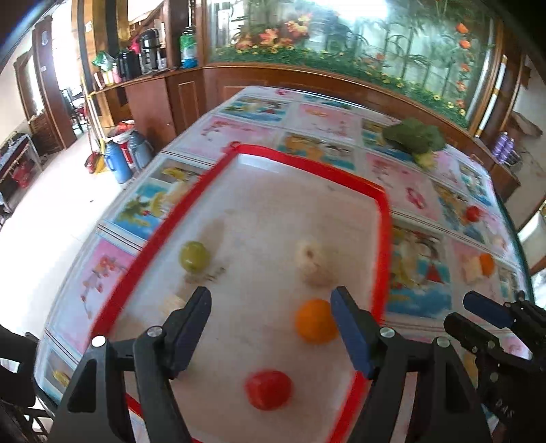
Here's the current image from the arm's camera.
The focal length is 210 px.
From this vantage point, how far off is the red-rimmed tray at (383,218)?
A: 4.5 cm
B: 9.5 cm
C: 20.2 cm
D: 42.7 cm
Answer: C: 20.2 cm
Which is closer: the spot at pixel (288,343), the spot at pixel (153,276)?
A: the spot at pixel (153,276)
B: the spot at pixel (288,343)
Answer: B: the spot at pixel (288,343)
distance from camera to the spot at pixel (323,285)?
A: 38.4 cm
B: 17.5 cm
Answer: B: 17.5 cm
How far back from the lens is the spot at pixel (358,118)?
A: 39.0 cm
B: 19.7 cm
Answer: A: 39.0 cm
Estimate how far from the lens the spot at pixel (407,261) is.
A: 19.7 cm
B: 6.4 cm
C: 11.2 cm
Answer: A: 19.7 cm
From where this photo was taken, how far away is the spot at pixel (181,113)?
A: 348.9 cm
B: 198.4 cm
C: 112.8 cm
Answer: C: 112.8 cm
